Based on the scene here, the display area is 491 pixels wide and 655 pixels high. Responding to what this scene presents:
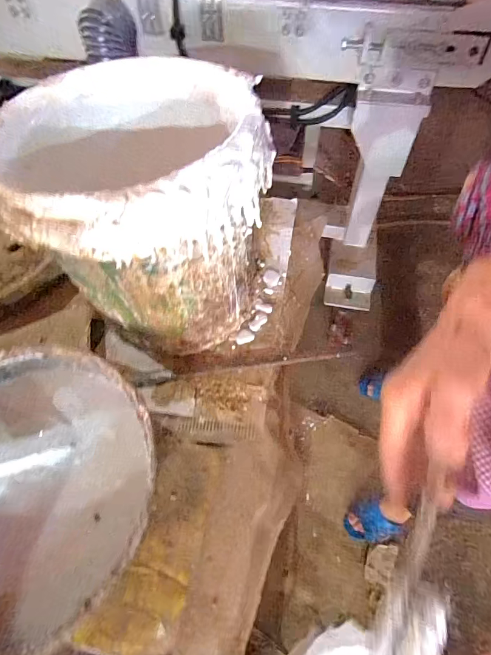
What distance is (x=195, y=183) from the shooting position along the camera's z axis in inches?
11.02

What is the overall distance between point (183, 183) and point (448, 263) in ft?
4.442

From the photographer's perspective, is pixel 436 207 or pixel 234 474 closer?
pixel 234 474

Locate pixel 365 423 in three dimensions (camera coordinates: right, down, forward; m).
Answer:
(0.358, 0.281, 1.104)

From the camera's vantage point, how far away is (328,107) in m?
0.888

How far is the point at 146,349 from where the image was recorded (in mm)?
498

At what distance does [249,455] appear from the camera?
44.1 cm

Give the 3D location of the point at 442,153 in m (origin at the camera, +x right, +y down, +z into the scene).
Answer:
(0.774, -0.687, 1.366)

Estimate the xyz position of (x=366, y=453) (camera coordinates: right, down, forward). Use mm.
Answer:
(345, 353, 1061)

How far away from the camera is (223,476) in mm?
419

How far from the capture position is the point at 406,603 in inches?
9.31

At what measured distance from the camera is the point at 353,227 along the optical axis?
1.194 metres

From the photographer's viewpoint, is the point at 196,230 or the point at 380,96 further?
the point at 380,96

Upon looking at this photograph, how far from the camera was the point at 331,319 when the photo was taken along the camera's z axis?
4.086 ft

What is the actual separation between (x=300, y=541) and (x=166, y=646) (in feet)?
2.320

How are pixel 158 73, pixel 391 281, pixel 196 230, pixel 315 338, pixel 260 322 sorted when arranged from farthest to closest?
pixel 391 281, pixel 315 338, pixel 260 322, pixel 158 73, pixel 196 230

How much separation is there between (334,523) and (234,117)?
979 millimetres

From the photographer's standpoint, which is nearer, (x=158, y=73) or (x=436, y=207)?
(x=158, y=73)

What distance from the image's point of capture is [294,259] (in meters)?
0.640

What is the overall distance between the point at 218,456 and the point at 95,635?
0.589 ft

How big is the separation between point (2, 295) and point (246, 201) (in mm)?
388

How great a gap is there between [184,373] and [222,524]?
0.175m

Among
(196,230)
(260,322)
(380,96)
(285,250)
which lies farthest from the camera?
(380,96)
